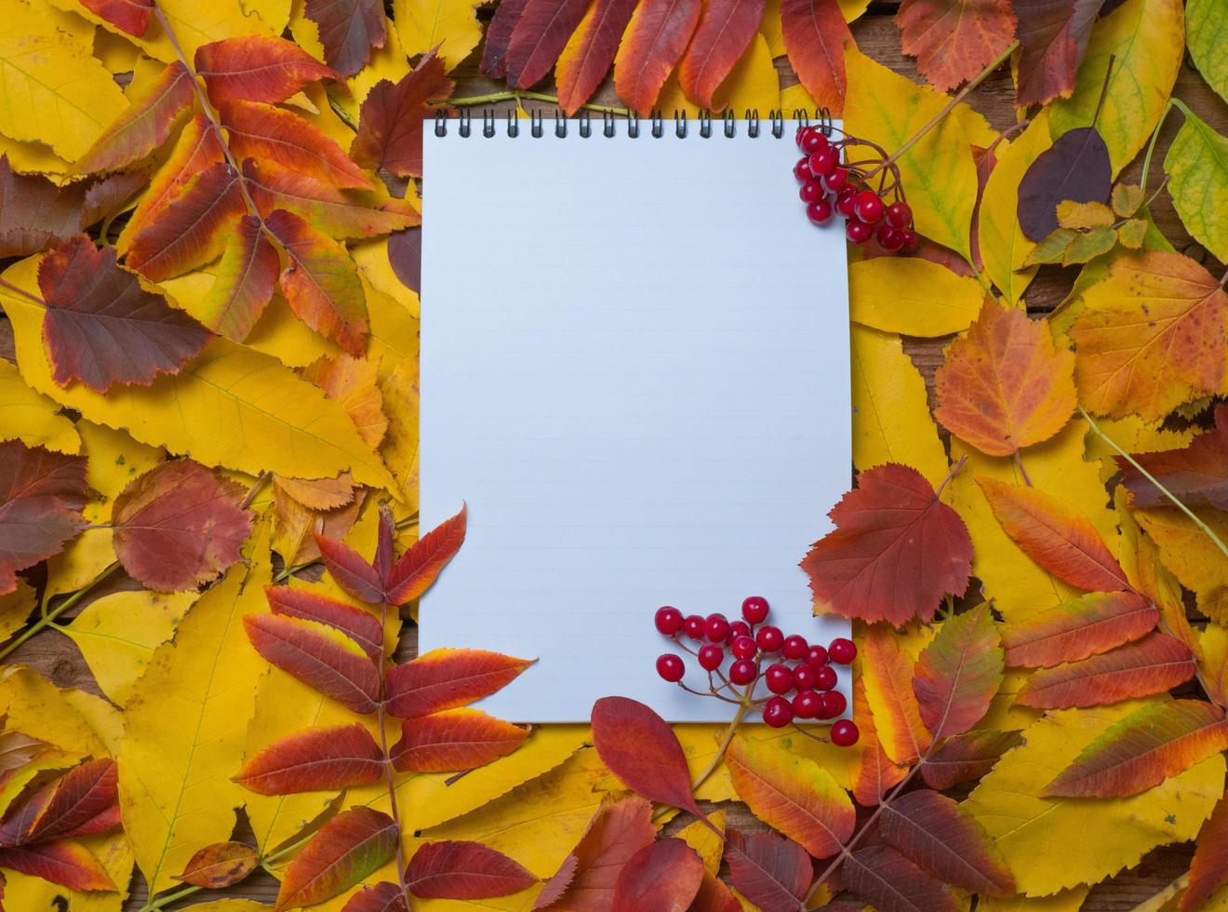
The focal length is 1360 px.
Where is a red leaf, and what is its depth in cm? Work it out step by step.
Pixel: (110, 321)
Endpoints: (38, 268), (177, 371)
Size in the image = √((177 - 38)² + (371 - 268)²) = 173 px
Real size ≈ 5.9 cm
Distance from the camera = focal length × real size / size in the image = 1360 × 5.9 / 173 = 46.4 cm
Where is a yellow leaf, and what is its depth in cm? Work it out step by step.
Pixel: (193, 725)
Endpoints: (153, 891), (263, 522)
Size in the image = √((263 - 153)² + (891 - 522)²) = 385 px
Real size ≈ 12.9 cm
Distance from the camera = focal length × real size / size in the image = 1360 × 12.9 / 385 = 45.6 cm
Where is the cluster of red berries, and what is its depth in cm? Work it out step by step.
Pixel: (752, 659)
Endpoints: (653, 620), (845, 701)
Size in the image = √((845 - 653)² + (701 - 620)²) = 208 px
Real size ≈ 7.1 cm
Distance from the camera = focal length × real size / size in the image = 1360 × 7.1 / 208 = 46.4 cm
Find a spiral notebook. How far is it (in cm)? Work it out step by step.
Pixel: (625, 392)
Endpoints: (615, 692), (635, 122)
Size in the image = √((635 - 615)² + (692 - 122)²) = 570 px
Real size ≈ 20.3 cm
Distance from the camera = focal length × real size / size in the image = 1360 × 20.3 / 570 = 48.4 cm
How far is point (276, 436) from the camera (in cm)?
46.9
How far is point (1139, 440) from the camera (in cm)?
47.6
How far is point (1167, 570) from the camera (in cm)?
47.3
